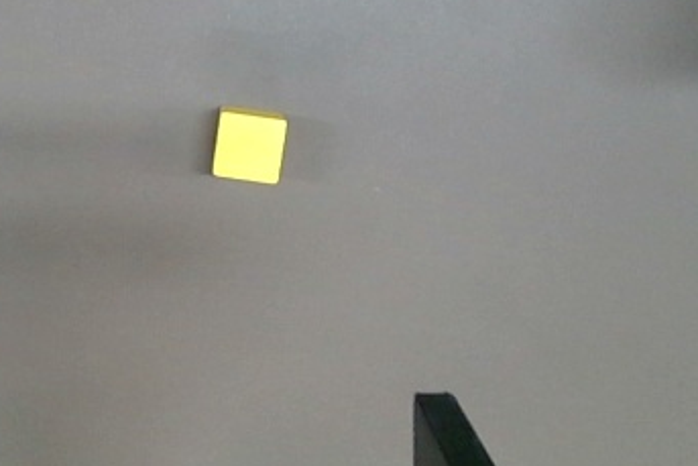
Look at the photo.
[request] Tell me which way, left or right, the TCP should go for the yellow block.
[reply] In the photo, the yellow block is found to the right of the gripper.
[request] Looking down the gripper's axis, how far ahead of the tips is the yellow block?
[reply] The approach depth from the fingertips to the yellow block is about 428 mm.
